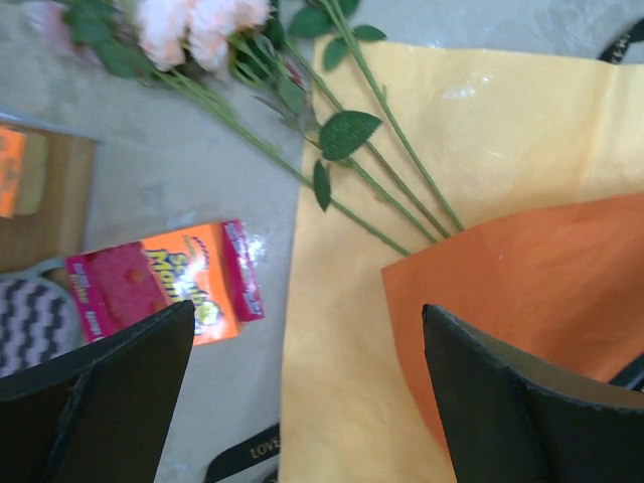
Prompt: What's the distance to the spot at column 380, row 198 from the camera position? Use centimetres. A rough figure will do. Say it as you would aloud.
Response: thirty-eight centimetres

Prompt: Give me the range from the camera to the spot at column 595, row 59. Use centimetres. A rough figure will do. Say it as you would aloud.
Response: thirty-seven centimetres

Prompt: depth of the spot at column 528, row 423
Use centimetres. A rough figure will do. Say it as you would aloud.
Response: seven centimetres

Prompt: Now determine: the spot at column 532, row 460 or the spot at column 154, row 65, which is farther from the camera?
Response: the spot at column 154, row 65

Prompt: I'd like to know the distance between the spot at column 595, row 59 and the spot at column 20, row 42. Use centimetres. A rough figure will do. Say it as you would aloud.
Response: fifty-four centimetres

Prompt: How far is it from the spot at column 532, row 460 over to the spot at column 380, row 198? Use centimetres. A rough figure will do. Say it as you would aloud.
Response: thirty-two centimetres

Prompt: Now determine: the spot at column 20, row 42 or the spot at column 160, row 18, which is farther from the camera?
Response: the spot at column 20, row 42

